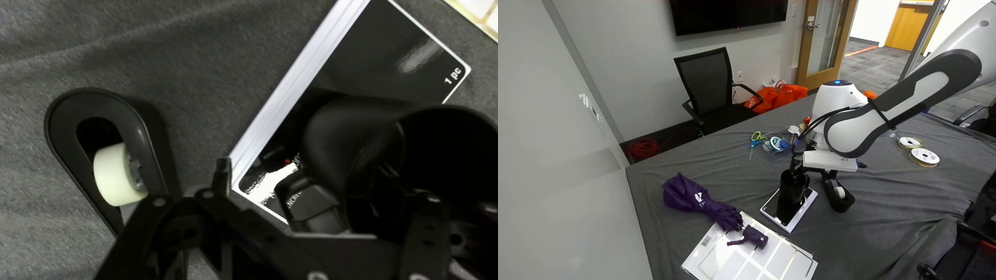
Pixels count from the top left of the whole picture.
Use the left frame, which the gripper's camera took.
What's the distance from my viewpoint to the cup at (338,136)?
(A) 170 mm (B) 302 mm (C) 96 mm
(A)
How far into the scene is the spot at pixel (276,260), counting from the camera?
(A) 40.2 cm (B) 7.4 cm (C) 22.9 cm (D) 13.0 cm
(B)
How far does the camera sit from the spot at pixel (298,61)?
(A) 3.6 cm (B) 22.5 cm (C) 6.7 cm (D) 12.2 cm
(B)
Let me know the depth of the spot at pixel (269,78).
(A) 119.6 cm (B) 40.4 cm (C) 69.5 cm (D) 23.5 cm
(D)
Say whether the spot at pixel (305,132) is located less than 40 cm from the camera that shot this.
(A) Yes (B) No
(A)
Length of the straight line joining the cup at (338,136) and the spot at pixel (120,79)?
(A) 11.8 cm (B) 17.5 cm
(B)
